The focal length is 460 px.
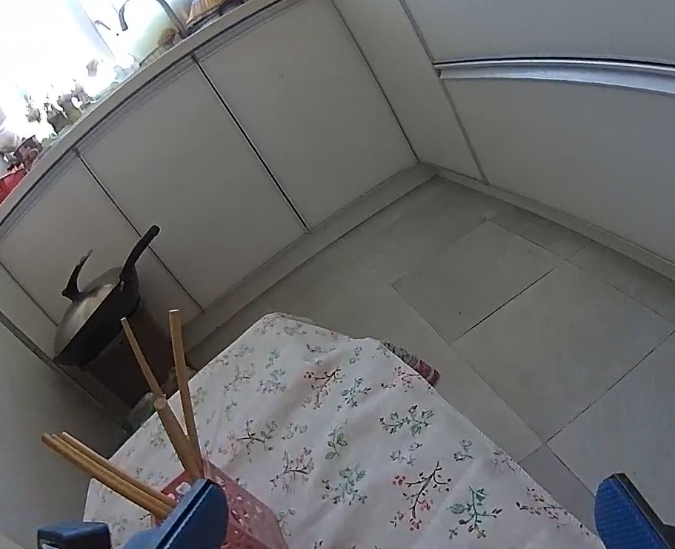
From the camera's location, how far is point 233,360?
648mm

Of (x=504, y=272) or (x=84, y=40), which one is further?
(x=84, y=40)

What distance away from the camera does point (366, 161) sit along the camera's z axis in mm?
1383

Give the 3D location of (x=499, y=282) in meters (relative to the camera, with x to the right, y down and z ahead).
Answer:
(0.332, 0.011, 0.907)

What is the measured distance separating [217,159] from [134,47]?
659mm

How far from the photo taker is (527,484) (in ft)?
0.994

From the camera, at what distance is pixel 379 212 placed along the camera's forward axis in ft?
4.809

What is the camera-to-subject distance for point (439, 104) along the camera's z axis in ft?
3.384

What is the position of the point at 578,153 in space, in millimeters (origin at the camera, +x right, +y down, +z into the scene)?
(383, -216, 664)

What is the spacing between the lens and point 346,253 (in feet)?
4.515

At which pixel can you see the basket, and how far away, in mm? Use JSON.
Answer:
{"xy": [257, 547], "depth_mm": 326}

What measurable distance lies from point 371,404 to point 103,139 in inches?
43.69

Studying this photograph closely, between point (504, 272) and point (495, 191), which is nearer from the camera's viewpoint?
point (504, 272)

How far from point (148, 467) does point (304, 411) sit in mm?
271

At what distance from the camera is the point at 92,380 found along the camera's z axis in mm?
1103

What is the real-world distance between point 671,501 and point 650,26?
576mm

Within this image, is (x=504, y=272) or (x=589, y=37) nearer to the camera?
(x=589, y=37)

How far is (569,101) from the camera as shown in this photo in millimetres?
605
